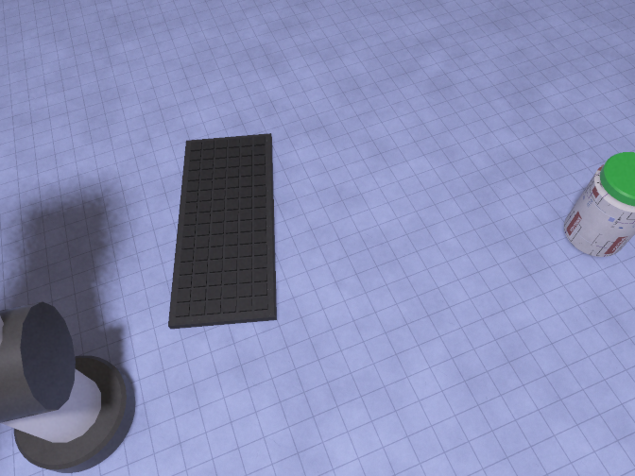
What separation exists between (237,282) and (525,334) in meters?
0.35

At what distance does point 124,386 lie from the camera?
547mm

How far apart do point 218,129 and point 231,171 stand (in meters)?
0.11

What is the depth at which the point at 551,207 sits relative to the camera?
0.68m

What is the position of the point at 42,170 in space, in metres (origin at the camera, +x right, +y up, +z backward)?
(-0.416, 0.102, -0.763)

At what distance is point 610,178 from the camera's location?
549 mm

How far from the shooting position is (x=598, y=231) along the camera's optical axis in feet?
1.95

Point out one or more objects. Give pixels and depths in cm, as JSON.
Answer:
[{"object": "jar", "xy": [617, 203], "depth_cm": 55.2}, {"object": "keyboard", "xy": [225, 234], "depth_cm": 66.7}]

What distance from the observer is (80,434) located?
0.52m

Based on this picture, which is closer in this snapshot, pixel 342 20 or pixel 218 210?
pixel 218 210

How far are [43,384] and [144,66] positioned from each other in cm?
63.9

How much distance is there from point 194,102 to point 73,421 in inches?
20.57

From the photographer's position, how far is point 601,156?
2.370 feet

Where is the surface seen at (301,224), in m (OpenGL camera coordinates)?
(-0.022, 0.019, -0.687)

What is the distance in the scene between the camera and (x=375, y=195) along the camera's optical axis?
70.6cm

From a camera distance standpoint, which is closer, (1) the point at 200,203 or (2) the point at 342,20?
(1) the point at 200,203

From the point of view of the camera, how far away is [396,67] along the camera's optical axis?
84.6 cm
